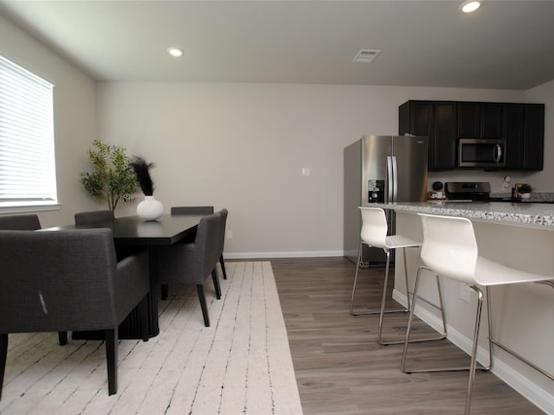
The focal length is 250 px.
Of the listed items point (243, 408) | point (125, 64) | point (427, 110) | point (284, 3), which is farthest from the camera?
point (427, 110)

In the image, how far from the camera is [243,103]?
12.2ft

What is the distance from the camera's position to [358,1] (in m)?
2.14

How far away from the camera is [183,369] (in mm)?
1339

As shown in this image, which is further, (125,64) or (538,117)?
(538,117)

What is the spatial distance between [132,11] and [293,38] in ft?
4.93

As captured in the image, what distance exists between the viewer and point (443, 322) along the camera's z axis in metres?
1.72

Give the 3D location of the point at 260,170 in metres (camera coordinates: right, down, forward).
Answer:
(-0.25, -0.56, 3.80)

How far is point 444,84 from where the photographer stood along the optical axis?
3859mm

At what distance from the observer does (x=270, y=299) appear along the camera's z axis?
7.48 ft

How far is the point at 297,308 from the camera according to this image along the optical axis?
2.11 meters

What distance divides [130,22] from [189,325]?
8.97ft

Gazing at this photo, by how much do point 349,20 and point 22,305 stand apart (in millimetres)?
3075

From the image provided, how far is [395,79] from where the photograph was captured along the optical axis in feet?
12.1

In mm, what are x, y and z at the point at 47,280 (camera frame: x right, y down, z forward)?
(-959, 305, 1024)

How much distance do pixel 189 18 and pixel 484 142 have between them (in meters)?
4.10

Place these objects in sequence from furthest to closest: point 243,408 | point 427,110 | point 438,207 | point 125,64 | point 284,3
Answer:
point 427,110, point 125,64, point 284,3, point 438,207, point 243,408

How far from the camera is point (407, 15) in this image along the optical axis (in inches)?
91.9

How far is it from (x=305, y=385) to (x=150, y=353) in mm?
906

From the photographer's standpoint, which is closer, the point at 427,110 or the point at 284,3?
the point at 284,3

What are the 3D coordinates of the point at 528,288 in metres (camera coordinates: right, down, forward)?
(1.17, 0.38, 1.24)

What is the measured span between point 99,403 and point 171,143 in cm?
323

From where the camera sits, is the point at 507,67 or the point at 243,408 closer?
the point at 243,408
